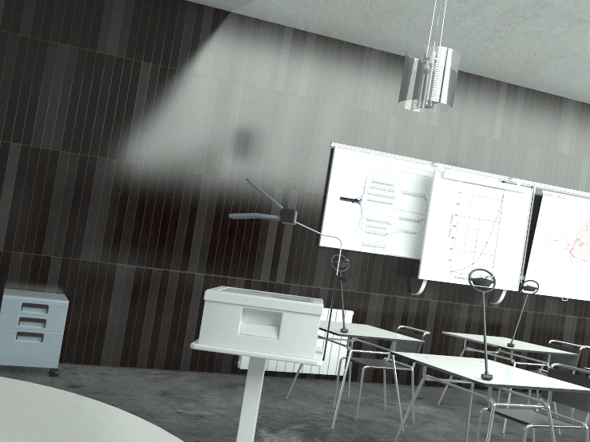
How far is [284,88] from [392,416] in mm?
3110

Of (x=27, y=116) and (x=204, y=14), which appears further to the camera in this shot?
(x=204, y=14)

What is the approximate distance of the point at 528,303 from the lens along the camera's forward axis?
25.1 feet

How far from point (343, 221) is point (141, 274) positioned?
197 cm

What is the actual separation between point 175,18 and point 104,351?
2.97m

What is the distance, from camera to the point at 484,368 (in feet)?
12.9

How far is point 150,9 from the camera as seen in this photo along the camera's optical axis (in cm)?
620

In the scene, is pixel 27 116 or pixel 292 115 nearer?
pixel 27 116

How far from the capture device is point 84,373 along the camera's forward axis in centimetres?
559

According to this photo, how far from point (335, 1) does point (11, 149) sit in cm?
304

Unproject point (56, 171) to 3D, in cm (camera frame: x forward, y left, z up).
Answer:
(585, 198, 41)

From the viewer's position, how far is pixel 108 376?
5598 millimetres

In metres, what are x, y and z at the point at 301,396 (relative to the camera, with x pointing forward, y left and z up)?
(5.84, -0.05, -1.45)

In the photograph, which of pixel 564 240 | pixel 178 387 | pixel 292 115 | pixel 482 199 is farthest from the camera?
pixel 564 240

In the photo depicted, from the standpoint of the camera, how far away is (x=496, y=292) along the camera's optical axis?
24.6 ft

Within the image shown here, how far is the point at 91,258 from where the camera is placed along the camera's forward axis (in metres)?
5.95

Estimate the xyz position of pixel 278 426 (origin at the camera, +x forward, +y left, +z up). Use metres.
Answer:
(4.70, 0.11, -1.37)

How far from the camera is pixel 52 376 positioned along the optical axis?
531 centimetres

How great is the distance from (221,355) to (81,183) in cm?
196

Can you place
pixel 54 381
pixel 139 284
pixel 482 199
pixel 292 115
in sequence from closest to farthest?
pixel 54 381
pixel 139 284
pixel 292 115
pixel 482 199

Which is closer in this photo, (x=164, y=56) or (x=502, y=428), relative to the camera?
(x=502, y=428)

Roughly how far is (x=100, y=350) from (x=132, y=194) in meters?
1.36

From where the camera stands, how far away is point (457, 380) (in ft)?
13.6
